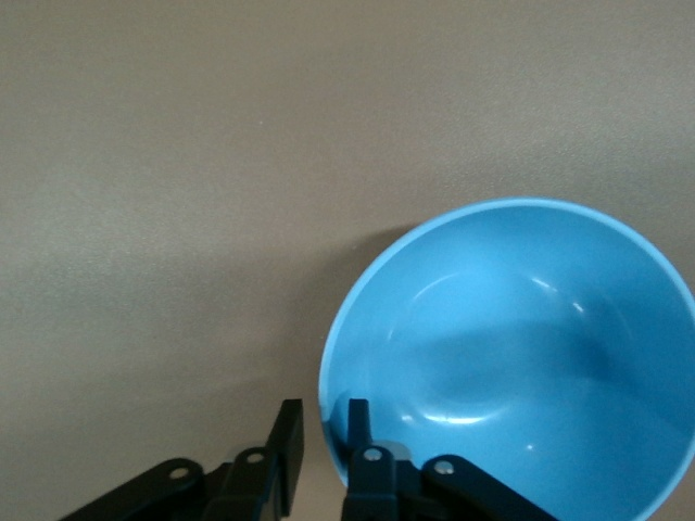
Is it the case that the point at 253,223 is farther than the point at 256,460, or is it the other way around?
the point at 253,223

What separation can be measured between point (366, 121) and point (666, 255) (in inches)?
5.83

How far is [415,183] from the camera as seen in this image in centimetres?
18.5

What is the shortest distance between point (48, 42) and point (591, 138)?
0.781 ft

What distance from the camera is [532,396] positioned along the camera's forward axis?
7.23 inches

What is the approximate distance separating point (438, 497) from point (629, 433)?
10.6 centimetres

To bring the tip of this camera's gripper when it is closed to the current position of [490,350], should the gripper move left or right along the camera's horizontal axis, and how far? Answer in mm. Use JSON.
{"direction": "right", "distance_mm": 71}

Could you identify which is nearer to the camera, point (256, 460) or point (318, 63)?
point (256, 460)

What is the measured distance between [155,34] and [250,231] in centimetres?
9.3

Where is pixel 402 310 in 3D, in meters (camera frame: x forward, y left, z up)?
(0.177, -0.022, -0.019)

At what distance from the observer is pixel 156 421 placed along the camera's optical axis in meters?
0.197

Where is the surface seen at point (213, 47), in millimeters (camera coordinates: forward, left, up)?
(179, 59, 93)

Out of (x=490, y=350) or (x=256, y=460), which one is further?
(x=490, y=350)

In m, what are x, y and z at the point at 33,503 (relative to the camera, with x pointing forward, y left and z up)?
(0.201, 0.152, -0.114)

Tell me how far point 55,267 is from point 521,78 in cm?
22.3

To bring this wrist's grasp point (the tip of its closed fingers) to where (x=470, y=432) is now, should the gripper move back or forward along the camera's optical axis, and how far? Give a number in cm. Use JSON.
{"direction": "forward", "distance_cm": 1.9}

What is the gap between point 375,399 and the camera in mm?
177

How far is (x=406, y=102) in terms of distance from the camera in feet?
0.595

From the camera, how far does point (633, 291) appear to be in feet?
0.503

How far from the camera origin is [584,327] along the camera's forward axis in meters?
0.176

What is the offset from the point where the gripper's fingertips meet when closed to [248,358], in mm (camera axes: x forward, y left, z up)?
(29, 37, 19)

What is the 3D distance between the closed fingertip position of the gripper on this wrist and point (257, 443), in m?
0.052

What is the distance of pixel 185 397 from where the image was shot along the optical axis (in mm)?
195

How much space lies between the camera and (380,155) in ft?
0.603

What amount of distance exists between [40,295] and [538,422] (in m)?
0.229
